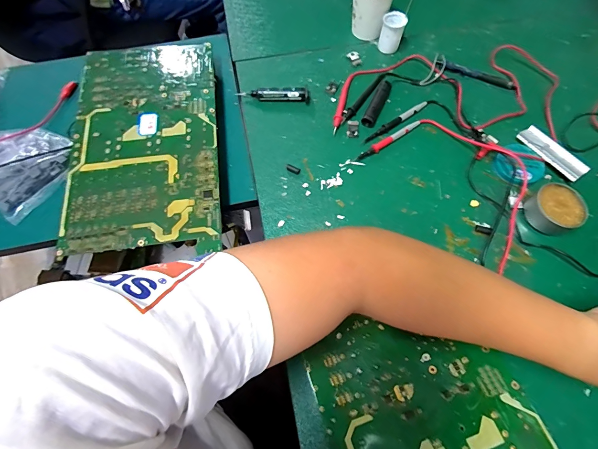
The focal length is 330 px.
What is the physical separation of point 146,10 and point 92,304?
46.98 inches

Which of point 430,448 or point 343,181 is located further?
point 343,181

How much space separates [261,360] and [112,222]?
0.292 meters

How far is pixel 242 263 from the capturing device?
0.752ft

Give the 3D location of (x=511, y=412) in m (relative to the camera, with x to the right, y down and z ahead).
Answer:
(0.206, 0.182, 0.318)

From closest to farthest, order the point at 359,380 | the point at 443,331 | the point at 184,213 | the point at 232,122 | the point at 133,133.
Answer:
the point at 443,331 < the point at 359,380 < the point at 184,213 < the point at 133,133 < the point at 232,122

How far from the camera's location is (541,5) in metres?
0.609

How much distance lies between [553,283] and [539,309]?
17.3cm

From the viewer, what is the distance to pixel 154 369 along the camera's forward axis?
171 millimetres

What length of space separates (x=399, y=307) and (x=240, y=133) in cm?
35.7

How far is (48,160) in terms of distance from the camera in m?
0.461

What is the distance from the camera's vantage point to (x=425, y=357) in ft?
1.128

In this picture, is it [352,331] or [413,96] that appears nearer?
[352,331]

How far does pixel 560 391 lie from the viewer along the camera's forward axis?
14.27 inches

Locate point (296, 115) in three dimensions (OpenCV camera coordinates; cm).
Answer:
(-0.4, -17.1, 51.4)

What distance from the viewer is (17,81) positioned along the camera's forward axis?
560mm

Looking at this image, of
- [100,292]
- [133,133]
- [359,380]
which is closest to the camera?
[100,292]

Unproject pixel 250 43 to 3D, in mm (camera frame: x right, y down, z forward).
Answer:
(-86, -317, 576)

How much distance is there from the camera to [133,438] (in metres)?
0.166

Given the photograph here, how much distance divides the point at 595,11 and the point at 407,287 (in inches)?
28.00

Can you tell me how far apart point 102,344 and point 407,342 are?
29.3cm

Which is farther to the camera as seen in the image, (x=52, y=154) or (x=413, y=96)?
(x=413, y=96)

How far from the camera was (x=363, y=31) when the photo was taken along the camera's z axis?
56.3 centimetres
